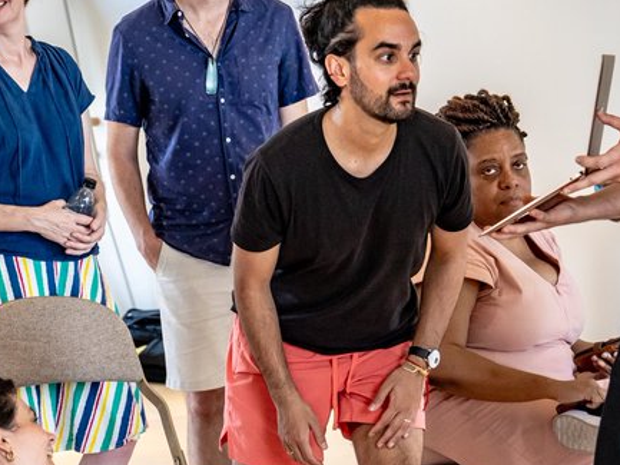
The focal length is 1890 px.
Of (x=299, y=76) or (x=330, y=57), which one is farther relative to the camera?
(x=299, y=76)

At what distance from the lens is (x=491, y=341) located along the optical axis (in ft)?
14.7

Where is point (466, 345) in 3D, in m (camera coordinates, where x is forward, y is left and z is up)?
(4.49, -0.36, -0.27)

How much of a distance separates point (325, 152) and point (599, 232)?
4.94 meters

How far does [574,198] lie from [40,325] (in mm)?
1367

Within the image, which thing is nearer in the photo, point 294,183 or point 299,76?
point 294,183

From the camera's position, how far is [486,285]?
4456 millimetres

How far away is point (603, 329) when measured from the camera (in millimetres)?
8653

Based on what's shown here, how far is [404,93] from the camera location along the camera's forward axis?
12.5 ft

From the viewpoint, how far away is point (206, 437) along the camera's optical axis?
510cm

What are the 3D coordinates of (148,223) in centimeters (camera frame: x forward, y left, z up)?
(512, 44, 2)

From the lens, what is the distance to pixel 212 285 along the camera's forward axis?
5.06m

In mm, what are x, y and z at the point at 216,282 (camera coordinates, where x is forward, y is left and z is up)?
(5059, 248, -134)

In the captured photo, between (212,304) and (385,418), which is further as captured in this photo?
(212,304)

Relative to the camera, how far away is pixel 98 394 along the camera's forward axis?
4.59m

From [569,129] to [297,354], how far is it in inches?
195

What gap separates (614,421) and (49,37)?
7.85 metres

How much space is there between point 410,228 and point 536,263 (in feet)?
2.67

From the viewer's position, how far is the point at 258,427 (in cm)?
399

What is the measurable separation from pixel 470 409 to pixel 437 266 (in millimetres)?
567

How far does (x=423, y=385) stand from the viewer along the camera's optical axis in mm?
3913
